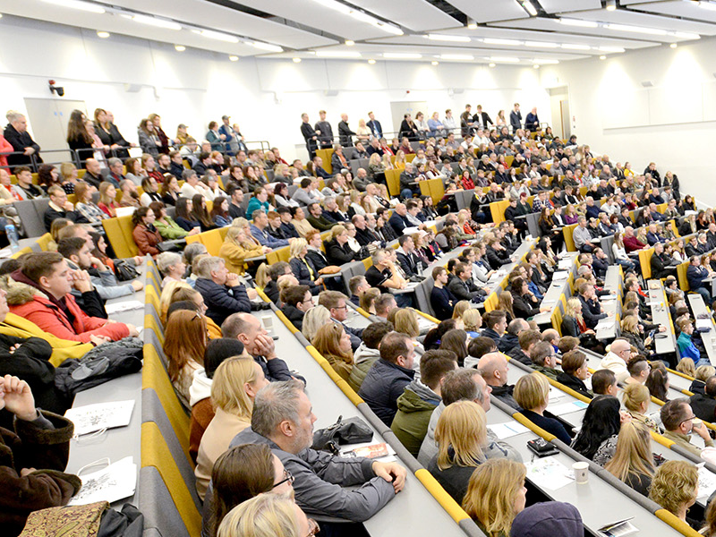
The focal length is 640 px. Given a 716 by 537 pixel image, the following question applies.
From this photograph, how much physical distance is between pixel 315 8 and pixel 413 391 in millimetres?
9105

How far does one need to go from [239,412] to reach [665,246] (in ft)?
35.9

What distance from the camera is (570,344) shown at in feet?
17.4

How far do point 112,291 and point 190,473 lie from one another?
8.68 ft

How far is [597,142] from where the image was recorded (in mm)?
19981

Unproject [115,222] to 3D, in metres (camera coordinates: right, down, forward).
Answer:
(-2.53, -0.50, 7.43)

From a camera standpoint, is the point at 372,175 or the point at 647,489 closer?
the point at 647,489

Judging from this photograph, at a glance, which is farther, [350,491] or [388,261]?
[388,261]

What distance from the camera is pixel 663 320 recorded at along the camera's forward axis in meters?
8.44

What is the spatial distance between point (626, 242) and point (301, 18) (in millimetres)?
7311

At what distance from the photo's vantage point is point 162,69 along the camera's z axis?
14.7 m

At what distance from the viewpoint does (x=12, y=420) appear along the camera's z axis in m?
2.31

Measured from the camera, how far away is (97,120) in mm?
10466

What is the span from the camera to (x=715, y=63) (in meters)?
15.7

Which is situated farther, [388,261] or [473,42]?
[473,42]

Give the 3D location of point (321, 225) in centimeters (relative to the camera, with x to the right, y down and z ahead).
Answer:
(-46, -61, 925)

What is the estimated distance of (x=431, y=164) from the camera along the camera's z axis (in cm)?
1358

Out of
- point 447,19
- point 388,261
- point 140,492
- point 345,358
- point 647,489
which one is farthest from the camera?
point 447,19

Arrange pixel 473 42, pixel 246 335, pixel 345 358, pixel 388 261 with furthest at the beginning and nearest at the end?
pixel 473 42
pixel 388 261
pixel 345 358
pixel 246 335

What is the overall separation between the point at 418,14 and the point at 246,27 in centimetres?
320

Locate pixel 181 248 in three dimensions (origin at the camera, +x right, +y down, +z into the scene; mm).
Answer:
(-1942, -229, 7731)

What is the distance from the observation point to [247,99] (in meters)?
17.0

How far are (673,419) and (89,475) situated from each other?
3.13 metres
